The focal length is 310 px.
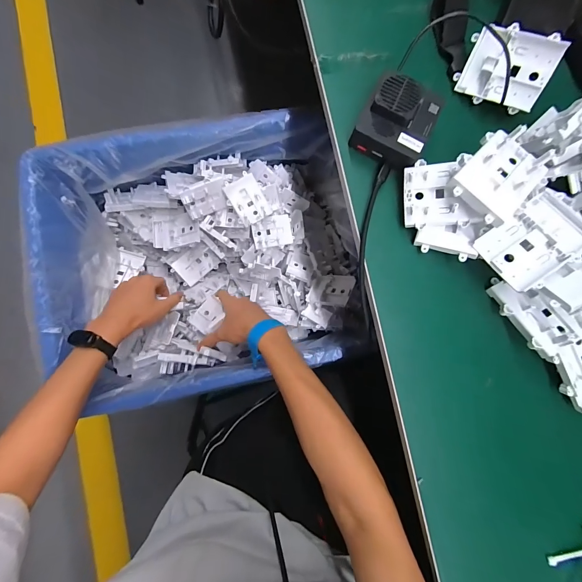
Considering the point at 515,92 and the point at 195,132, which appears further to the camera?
the point at 195,132

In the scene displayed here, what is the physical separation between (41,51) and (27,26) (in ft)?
0.28

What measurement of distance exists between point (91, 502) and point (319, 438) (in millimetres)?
951

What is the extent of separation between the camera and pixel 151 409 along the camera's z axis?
1.02 meters

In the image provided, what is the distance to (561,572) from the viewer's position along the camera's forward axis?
308mm

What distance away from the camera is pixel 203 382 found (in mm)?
473

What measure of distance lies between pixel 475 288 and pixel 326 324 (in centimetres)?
26.3

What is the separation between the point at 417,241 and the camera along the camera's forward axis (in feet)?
1.05

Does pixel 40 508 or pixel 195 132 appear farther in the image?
pixel 40 508

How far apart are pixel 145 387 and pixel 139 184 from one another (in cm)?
37.5

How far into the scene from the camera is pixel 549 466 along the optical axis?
0.33m

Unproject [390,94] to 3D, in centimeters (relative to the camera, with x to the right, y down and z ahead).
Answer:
(9.5, -18.9, 29.0)

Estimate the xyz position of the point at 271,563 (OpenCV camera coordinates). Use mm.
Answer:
(-22, 303, 365)

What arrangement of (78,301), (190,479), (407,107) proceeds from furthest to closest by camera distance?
1. (78,301)
2. (190,479)
3. (407,107)

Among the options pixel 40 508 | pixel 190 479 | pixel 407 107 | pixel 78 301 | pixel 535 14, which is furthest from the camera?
pixel 40 508

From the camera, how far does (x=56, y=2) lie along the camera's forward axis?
3.334 ft

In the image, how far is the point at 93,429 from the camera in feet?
3.18

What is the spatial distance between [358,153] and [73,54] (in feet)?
4.10

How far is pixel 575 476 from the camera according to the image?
1.073 feet

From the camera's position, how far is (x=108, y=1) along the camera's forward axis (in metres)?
1.05

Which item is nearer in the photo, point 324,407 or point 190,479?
point 324,407

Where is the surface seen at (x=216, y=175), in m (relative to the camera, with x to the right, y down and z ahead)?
(-0.129, -0.204, 0.540)

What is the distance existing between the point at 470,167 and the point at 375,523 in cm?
34.6
